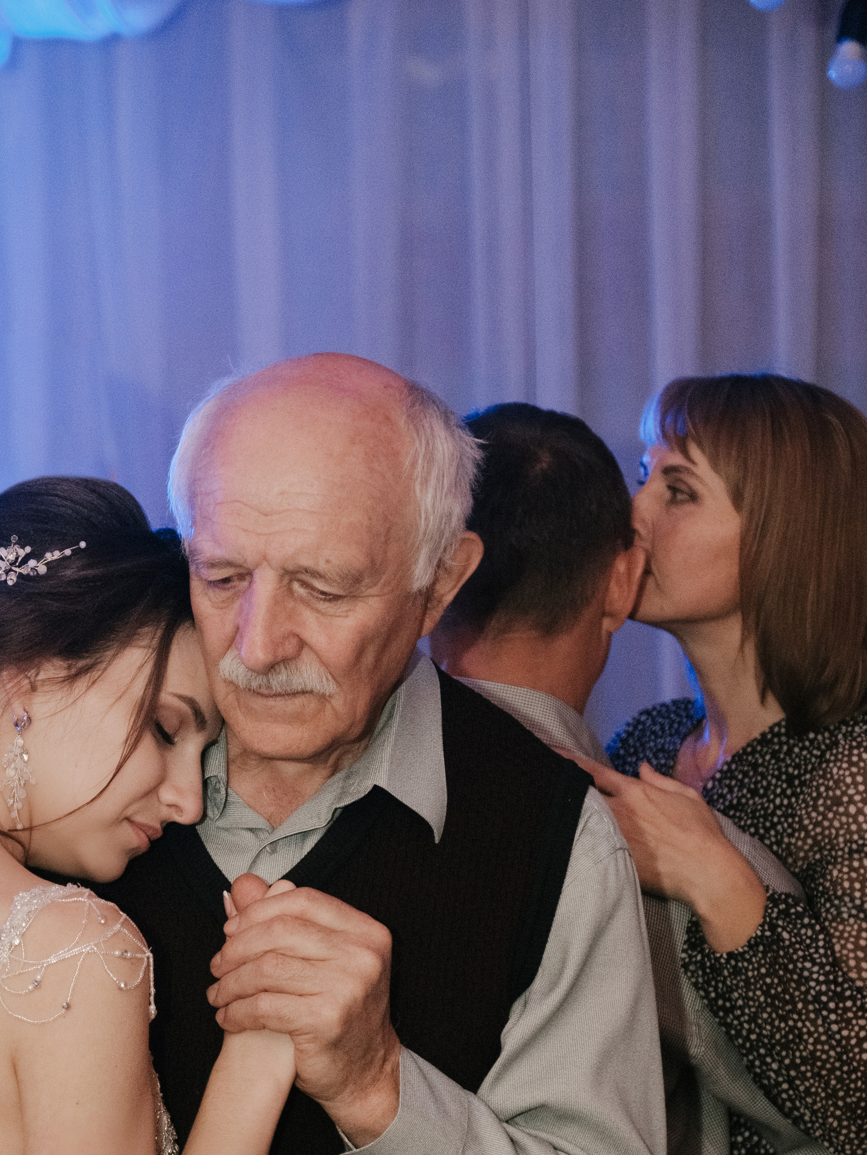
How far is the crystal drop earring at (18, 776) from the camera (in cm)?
203.0
